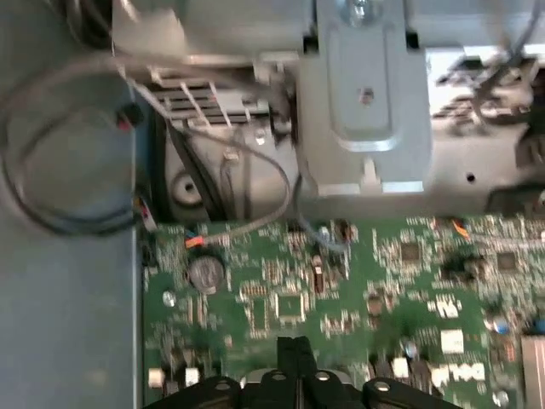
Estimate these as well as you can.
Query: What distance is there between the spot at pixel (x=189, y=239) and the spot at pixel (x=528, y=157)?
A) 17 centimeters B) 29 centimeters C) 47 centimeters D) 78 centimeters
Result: A) 17 centimeters
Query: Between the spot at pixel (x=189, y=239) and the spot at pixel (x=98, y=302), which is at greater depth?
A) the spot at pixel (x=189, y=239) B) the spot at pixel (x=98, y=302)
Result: A) the spot at pixel (x=189, y=239)
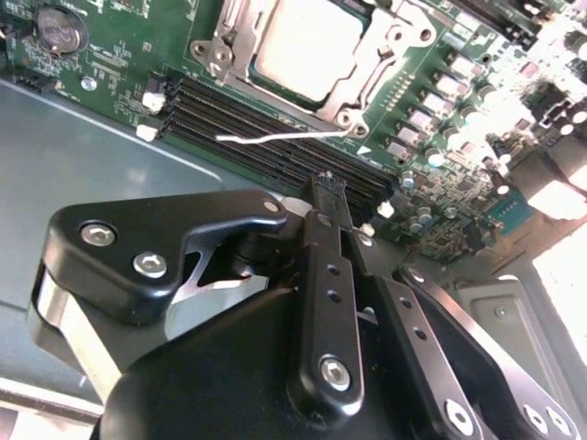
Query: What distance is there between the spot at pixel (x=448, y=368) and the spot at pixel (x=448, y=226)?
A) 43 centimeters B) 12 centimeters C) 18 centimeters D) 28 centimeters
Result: C) 18 centimeters
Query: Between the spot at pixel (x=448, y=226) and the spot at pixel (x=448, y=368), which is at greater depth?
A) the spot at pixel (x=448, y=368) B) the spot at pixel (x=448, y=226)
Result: B) the spot at pixel (x=448, y=226)
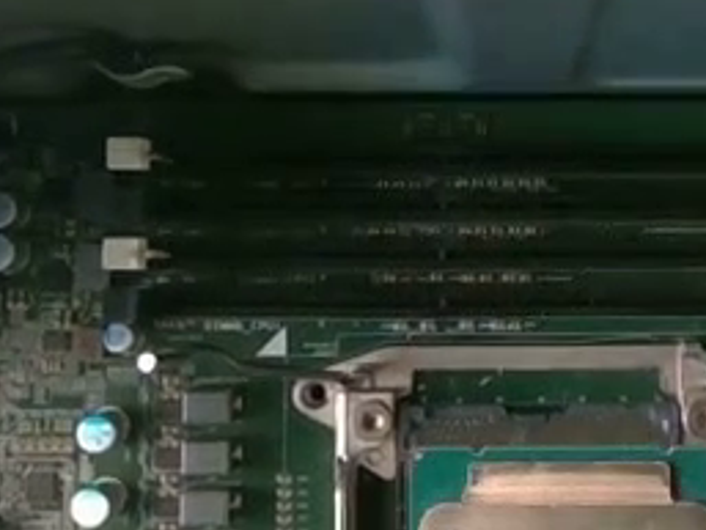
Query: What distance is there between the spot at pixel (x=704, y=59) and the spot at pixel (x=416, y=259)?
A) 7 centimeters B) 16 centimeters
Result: A) 7 centimeters
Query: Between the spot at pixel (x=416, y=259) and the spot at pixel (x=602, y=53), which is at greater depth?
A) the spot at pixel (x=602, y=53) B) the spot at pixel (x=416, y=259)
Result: B) the spot at pixel (x=416, y=259)
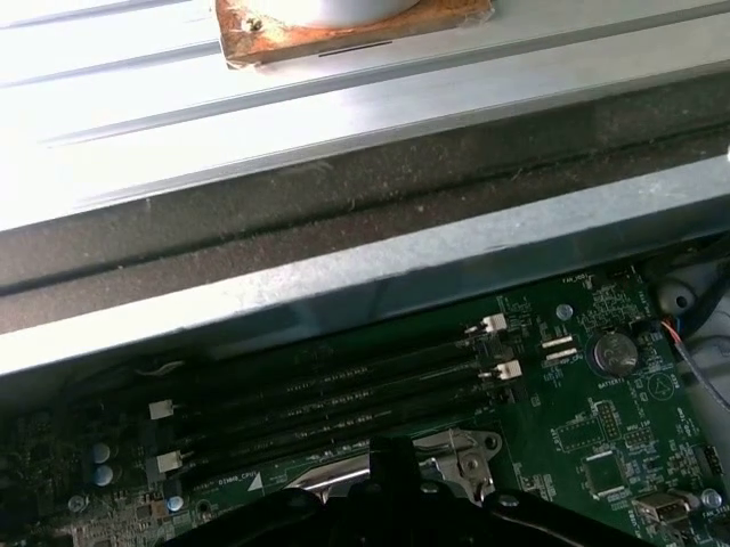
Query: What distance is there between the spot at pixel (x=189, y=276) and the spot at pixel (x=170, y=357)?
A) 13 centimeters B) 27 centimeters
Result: A) 13 centimeters
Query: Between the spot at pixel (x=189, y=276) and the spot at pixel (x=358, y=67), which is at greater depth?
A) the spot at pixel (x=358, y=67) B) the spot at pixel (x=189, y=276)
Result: A) the spot at pixel (x=358, y=67)
